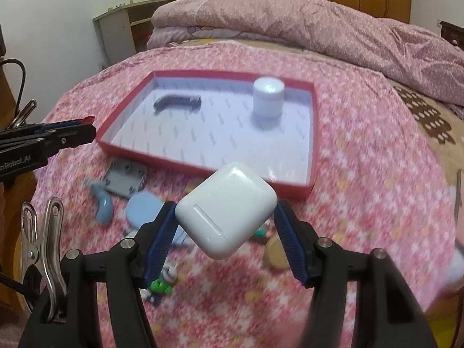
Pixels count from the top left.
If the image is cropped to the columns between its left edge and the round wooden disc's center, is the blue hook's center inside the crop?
Yes.

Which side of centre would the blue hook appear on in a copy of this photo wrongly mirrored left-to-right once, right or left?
Right.

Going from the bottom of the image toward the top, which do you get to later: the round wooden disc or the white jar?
The white jar.

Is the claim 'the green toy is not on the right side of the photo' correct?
Yes.

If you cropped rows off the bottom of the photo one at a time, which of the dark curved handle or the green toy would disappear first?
The green toy.

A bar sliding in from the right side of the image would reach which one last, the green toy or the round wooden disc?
The green toy.

